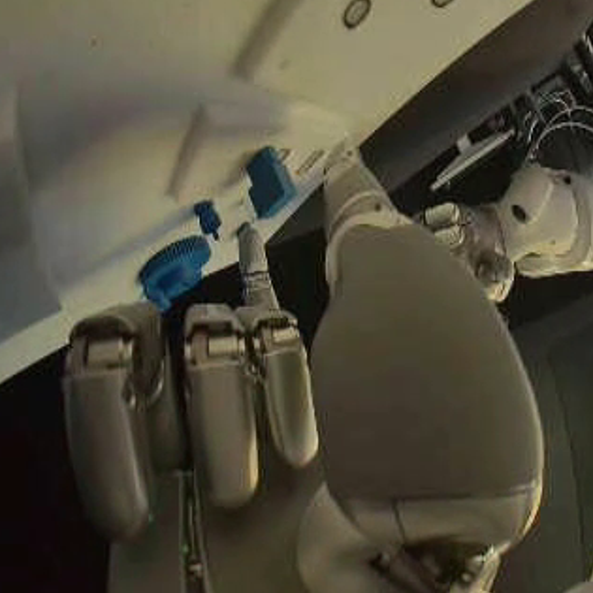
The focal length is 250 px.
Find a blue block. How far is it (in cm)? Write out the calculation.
Location: (270, 177)
Opposite edges: (249, 190), (289, 173)
Span in pixels = sqrt((289 - 249)**2 + (190 - 173)**2) = 43 px
True span ~ 2.2 cm
Depth = focal length * true span / span in pixels = 250 * 2.2 / 43 = 12.8 cm
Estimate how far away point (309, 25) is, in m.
0.07
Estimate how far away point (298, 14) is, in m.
0.06
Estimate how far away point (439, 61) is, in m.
0.14
